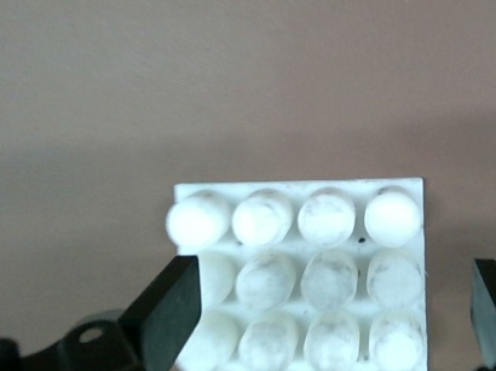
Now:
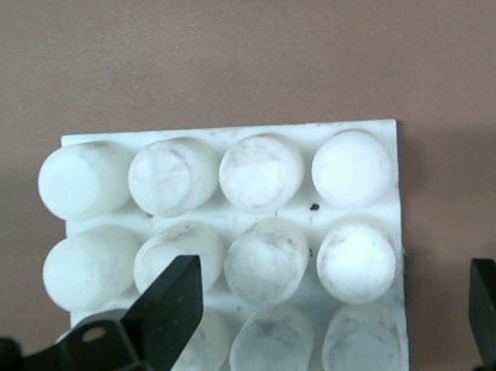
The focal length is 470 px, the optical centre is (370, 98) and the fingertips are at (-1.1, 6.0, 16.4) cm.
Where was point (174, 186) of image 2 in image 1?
[267, 229]
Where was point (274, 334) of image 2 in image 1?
[335, 332]
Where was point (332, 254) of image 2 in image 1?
[378, 278]
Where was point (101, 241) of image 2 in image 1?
[211, 265]
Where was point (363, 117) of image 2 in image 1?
[398, 175]
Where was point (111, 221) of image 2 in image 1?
[215, 249]
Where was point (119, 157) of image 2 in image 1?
[223, 205]
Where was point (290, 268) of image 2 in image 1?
[349, 287]
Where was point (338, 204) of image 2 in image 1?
[382, 243]
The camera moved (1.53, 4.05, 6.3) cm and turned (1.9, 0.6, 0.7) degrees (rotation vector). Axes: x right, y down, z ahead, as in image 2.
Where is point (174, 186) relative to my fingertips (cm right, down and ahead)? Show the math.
Match in image 1: (267, 229)
Lens distortion: small
With the camera's turn undone = (267, 229) rotated by (-1.9, -0.6, -0.7) degrees = (263, 248)
Disparity in x = 263 - 174 = 89 px
Pixels from centre = 263 - 370 = -107 px
Depth = (focal length * move right - pixels from centre * move ahead) / disparity = (470 * 1.53 - (-107) * 6.3) / 89 = (719.1 - (-674.1)) / 89 = 1393.2 / 89 = 15.7 cm
Right of the camera = (x - centre x) * depth / focal length = (174 - 370) * 15.7 / 470 = -6.5 cm
Down from the camera = (y - centre y) * depth / focal length = (186 - 98) * 15.7 / 470 = 2.9 cm
From the fingertips = (right, down, depth) - fingertips = (-6.5, 2.9, 15.7) - (-1.1, 6.0, 16.4) = (-5.4, -3.1, -0.7) cm
Is that point where the fingertips would close? no
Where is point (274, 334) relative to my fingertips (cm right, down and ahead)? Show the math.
Match in image 1: (335, 332)
Lens distortion: small
With the camera's turn undone = (335, 332) rotated by (-1.9, -0.6, -0.7) degrees = (332, 352)
Disparity in x = 332 - 274 = 58 px
Pixels from centre = 332 - 370 = -38 px
Depth = (focal length * move right - pixels from centre * move ahead) / disparity = (470 * 1.53 - (-38) * 6.3) / 58 = (719.1 - (-239.4)) / 58 = 958.5 / 58 = 16.5 cm
Right of the camera = (x - centre x) * depth / focal length = (274 - 370) * 16.5 / 470 = -3.4 cm
Down from the camera = (y - centre y) * depth / focal length = (334 - 98) * 16.5 / 470 = 8.3 cm
From the fingertips = (right, down, depth) - fingertips = (-3.4, 8.3, 16.5) - (-1.1, 6.0, 16.4) = (-2.3, 2.3, 0.1) cm
Is that point where the fingertips would close? no
